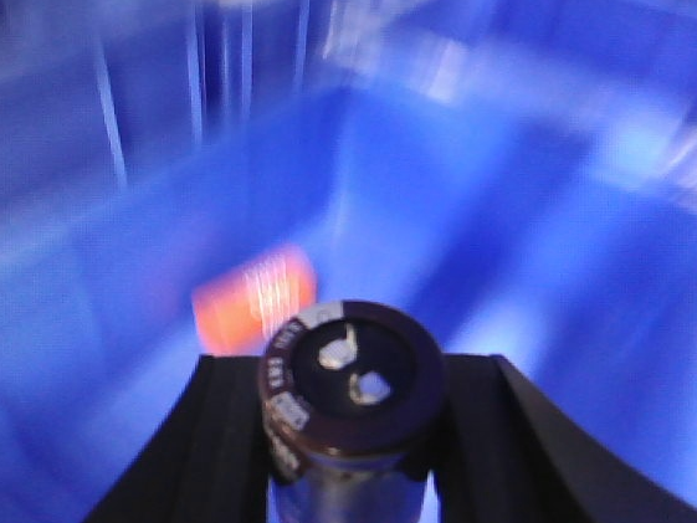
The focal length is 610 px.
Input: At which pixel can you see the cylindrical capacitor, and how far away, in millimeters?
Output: (348, 384), 94mm
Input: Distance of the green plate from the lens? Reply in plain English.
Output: I'd need a view that shows the green plate, and this one doesn't.
